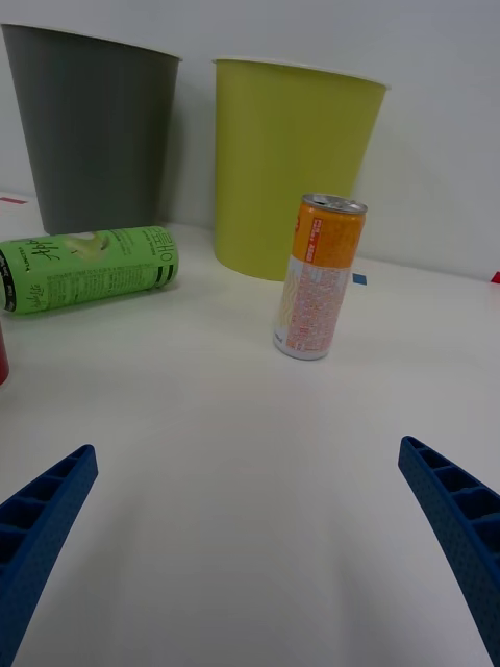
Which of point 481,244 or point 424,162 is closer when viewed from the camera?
point 424,162

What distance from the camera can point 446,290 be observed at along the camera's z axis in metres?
0.578

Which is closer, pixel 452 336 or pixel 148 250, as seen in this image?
pixel 148 250

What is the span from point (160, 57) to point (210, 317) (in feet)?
0.990

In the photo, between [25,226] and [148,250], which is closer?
[148,250]

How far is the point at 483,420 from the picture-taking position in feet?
1.059

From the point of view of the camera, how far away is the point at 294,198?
0.458 meters

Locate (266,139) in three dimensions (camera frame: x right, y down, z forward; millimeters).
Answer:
(18, -205, 427)

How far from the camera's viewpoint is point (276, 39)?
1.750ft

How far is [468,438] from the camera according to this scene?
302 millimetres

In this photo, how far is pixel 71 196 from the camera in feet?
1.643

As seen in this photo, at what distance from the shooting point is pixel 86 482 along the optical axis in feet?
0.463

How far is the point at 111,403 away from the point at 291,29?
53.0 cm

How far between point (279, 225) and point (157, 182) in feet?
0.664

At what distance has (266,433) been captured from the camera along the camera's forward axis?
0.907 ft

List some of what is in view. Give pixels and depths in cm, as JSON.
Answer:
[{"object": "upright orange-and-white can", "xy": [319, 277], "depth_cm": 32.1}]

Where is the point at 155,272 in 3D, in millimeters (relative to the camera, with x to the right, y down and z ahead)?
(-93, -62, 410)

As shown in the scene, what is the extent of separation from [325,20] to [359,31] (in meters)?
0.046
